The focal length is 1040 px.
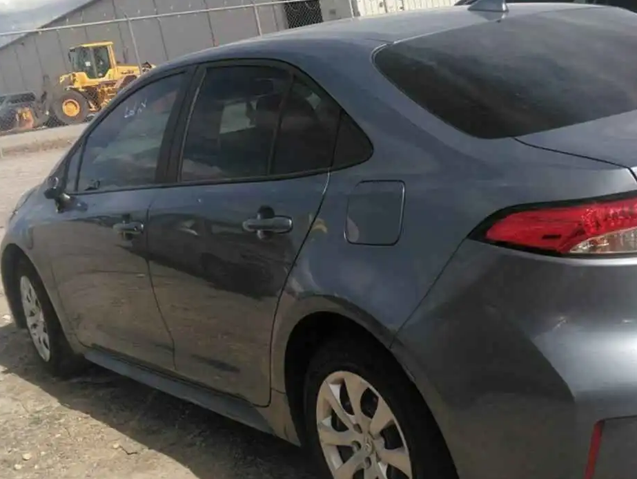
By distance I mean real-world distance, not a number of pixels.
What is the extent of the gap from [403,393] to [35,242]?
2.91 metres

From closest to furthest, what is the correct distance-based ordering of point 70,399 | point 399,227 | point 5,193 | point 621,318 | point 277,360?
point 621,318 < point 399,227 < point 277,360 < point 70,399 < point 5,193

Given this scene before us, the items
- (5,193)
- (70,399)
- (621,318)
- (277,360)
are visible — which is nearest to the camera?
(621,318)

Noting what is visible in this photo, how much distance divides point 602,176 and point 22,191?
12637mm

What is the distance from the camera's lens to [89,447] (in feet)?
15.1

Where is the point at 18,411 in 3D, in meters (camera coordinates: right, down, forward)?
(-1.46, 0.84, 5.21)

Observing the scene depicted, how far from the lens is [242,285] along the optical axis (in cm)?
357

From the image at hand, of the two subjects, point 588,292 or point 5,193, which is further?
point 5,193

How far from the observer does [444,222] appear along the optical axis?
2.78 meters

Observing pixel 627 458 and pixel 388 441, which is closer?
pixel 627 458

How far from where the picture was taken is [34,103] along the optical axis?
1404 inches

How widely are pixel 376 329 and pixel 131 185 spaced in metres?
1.83

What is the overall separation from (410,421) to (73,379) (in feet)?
10.1

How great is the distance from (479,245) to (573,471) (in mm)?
619

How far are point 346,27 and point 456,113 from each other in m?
1.01

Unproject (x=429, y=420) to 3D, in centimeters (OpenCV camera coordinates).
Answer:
(31, 51, 290)

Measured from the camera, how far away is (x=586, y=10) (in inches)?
154

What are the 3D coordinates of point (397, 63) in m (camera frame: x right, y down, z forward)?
(0.25, -0.55, 3.31)

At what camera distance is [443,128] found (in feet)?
9.70

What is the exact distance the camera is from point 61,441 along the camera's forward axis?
15.5ft

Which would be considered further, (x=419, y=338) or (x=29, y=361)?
(x=29, y=361)

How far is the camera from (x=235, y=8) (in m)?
25.3

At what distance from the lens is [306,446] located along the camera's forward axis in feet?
11.5
